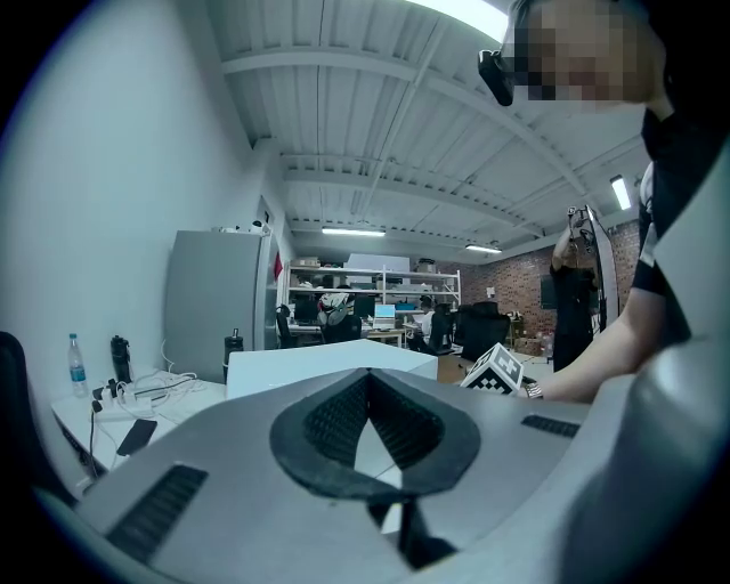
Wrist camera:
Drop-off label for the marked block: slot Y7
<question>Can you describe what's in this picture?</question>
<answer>A fisheye view over a gripper's dark fingers shows a workshop-like office with desks, shelves, a grey cabinet and several people, one of them close by on the right with a hand at a black-and-white marked object.</answer>
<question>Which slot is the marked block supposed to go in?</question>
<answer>It should go in slot Y7.</answer>
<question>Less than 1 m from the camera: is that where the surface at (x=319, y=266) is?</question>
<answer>no</answer>
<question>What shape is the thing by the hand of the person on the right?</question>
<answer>It's shaped like a cube.</answer>
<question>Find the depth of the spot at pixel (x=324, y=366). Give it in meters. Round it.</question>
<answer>approx. 0.3 m</answer>
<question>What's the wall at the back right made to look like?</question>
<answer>Reddish-brown brick pattern</answer>
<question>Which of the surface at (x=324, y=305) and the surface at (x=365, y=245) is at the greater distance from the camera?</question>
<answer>the surface at (x=365, y=245)</answer>
